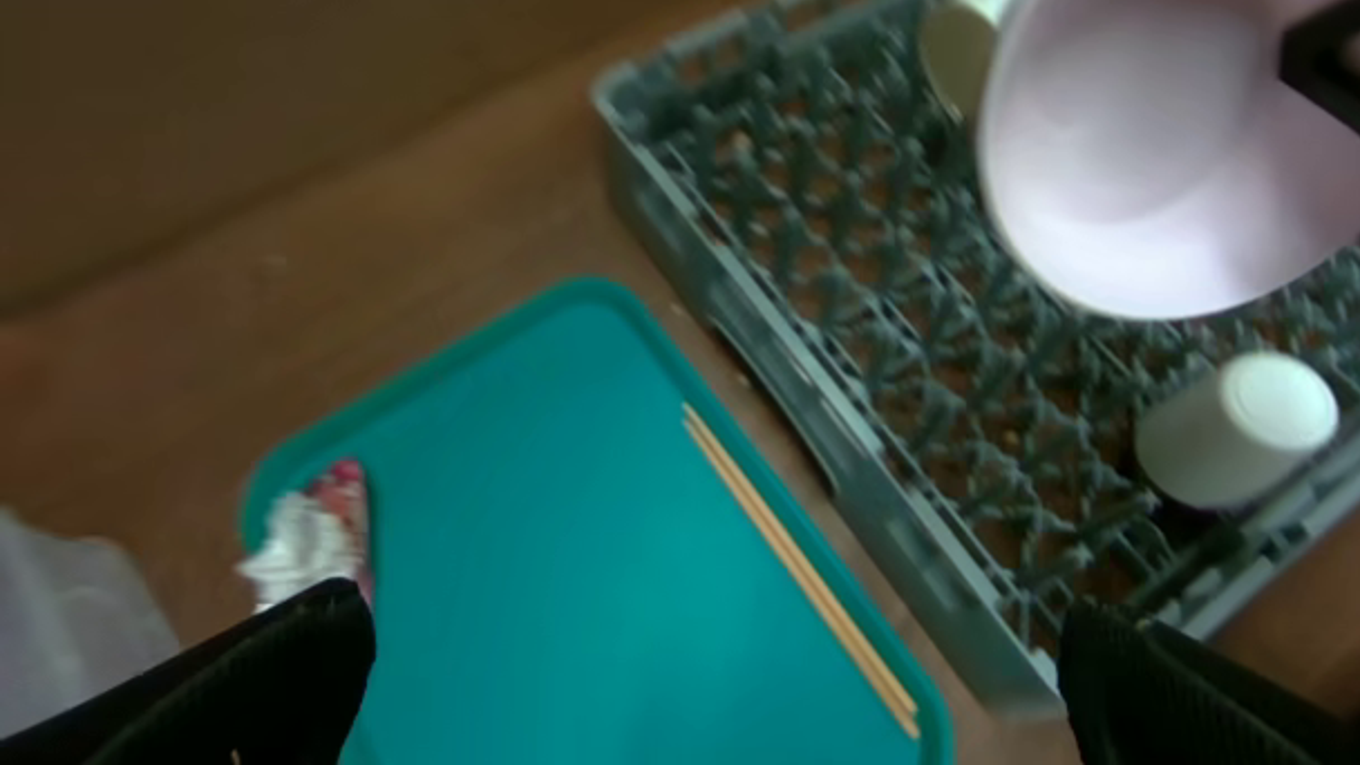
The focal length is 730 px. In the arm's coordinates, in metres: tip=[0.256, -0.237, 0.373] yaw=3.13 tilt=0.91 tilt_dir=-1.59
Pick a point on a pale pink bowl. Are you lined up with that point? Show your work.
Pale pink bowl: at (1179, 184)
Spot straight below the gripper: (701, 696)
Gap right in the picture ≈ 0.184 m
Gap up in the picture ≈ 0.179 m
Picture right, in the arm's axes = (cos(yaw), sin(yaw)) = (cos(3.13), sin(3.13)) = (-1.000, 0.012)
Picture up, in the arm's axes = (-sin(yaw), cos(yaw)) = (-0.012, -1.000)
Move = gap right × picture right + gap up × picture up = 0.184 × (-1.000, 0.012) + 0.179 × (-0.012, -1.000) = (-0.186, -0.177) m
Goal = tip + move = (0.256, -0.237) + (-0.186, -0.177) = (0.070, -0.414) m
Length of the move = √((-0.186)² + (-0.177)²) = 0.257 m
Lined up (within 0.02 m)? 0.257 ≥ 0.02, so no
